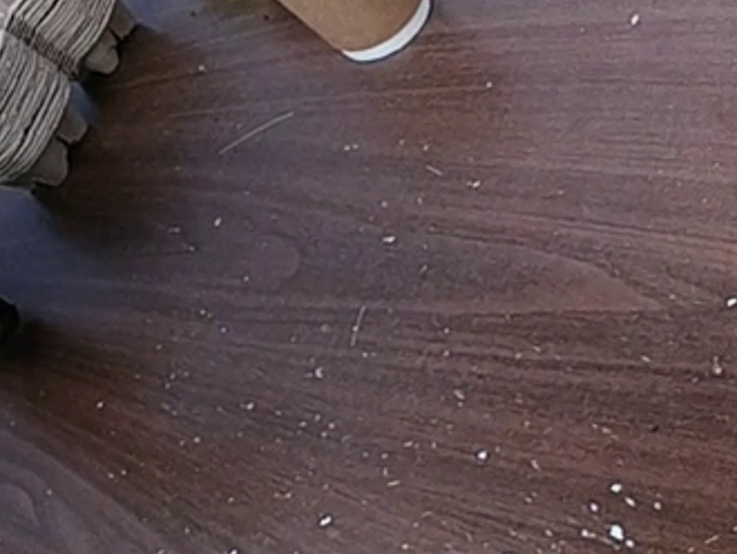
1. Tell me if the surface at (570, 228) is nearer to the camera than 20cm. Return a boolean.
False
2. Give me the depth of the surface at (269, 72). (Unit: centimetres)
47.1
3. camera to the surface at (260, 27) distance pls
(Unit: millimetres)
502
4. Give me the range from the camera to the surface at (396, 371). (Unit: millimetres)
319
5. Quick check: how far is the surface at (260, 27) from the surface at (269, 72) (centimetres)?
5.3
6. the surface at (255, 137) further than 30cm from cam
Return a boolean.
True
